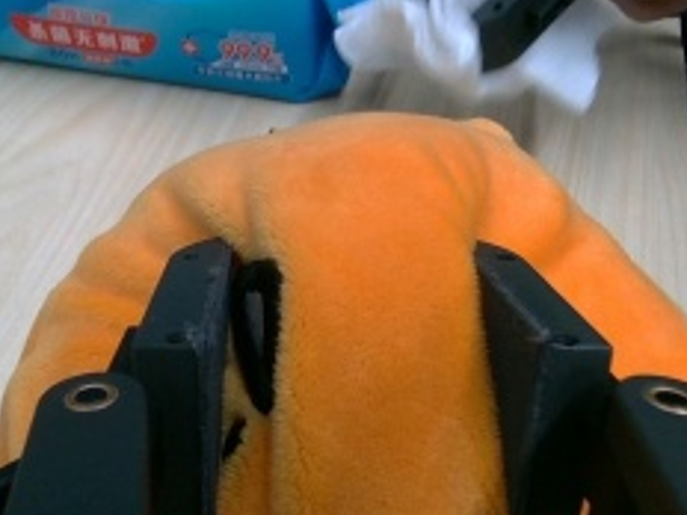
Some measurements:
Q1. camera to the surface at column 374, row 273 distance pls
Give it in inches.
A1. Somewhere near 3.8 inches.

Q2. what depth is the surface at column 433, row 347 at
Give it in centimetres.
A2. Around 9.3 centimetres.

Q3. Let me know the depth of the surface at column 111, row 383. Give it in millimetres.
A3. 69 millimetres, roughly.

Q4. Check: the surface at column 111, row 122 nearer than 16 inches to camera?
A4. Yes

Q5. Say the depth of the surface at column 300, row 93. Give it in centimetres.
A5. The depth is 26.6 centimetres.

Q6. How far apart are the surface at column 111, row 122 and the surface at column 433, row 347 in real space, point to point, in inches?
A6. The distance is about 8.0 inches.

